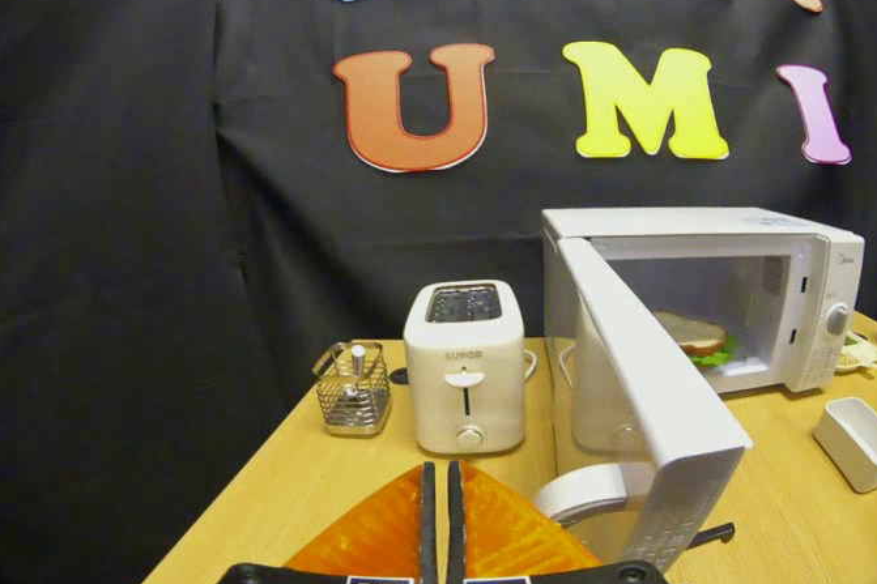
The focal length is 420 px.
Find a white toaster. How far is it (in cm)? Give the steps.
Location: (465, 367)
Edge pixels: (406, 374), (531, 361)
Size in the image = √((531 - 406)² + (374 - 361)²) = 126 px
Actual size ≈ 12.4 cm
Distance from the camera = focal length · actual size / size in the image = 420 · 12.4 / 126 = 41.3 cm
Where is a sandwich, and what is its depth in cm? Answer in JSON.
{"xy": [694, 335], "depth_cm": 48.3}
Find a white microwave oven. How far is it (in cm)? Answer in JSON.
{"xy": [804, 265], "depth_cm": 38.6}
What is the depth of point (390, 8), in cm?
68.1
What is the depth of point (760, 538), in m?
0.226
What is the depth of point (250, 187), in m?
0.742
